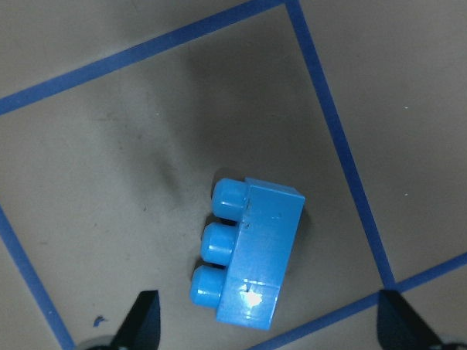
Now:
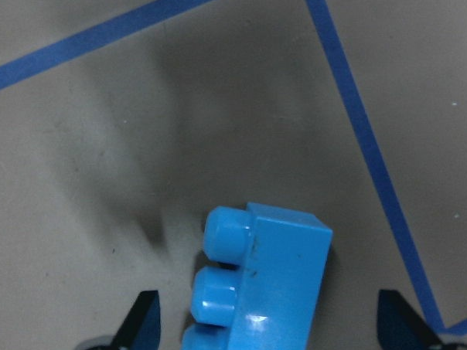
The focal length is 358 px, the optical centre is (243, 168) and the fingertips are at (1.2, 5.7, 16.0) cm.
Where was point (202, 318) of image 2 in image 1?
[208, 258]
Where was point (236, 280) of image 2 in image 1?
[234, 232]
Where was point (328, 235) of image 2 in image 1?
[302, 200]
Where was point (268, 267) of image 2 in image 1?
[257, 222]
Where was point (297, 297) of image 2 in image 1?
[277, 245]
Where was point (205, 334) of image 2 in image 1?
[210, 272]
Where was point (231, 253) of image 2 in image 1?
[231, 213]
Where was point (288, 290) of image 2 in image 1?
[271, 240]
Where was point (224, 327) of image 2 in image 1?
[224, 266]
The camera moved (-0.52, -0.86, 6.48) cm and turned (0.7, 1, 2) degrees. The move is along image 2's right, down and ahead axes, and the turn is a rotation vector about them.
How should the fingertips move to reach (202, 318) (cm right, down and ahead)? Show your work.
Match in image 1: (208, 258)
Lens distortion: small
Corrected for the turn = (208, 258) rotated by (-0.7, -1, -2) degrees = (205, 264)
Parallax in y = 264 - 318 = -54 px
Pixels from centre = 264 - 168 = 96 px
Depth = (focal length * move down - pixels from centre * move ahead) / parallax = (358 * (-0.86) - 96 * 6.48) / (-54) = (-307.88 - 622.08) / (-54) = -929.96 / (-54) = 17.2 cm
Right of the camera = (x - centre x) * depth / focal length = (202 - 243) * 17.2 / 358 = -2.0 cm
Down from the camera = (y - centre y) * depth / focal length = (318 - 168) * 17.2 / 358 = 7.2 cm
From the fingertips = (right, down, depth) - fingertips = (-2.0, 7.2, 17.2) - (1.2, 5.7, 16.0) = (-3.2, 1.5, 1.2) cm
Would closing now pinch that exact spot? maybe
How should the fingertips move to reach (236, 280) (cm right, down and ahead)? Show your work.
Match in image 1: (234, 232)
Lens distortion: small
Corrected for the turn = (234, 232) rotated by (-0.7, -1, -2) degrees = (230, 237)
Parallax in y = 237 - 280 = -43 px
Pixels from centre = 237 - 168 = 69 px
Depth = (focal length * move down - pixels from centre * move ahead) / parallax = (358 * (-0.86) - 69 * 6.48) / (-43) = (-307.88 - 447.12) / (-43) = -755 / (-43) = 17.6 cm
Right of the camera = (x - centre x) * depth / focal length = (236 - 243) * 17.6 / 358 = -0.3 cm
Down from the camera = (y - centre y) * depth / focal length = (280 - 168) * 17.6 / 358 = 5.5 cm
From the fingertips = (right, down, depth) - fingertips = (-0.3, 5.5, 17.6) - (1.2, 5.7, 16.0) = (-1.5, -0.2, 1.6) cm
Would closing now pinch that exact spot? no
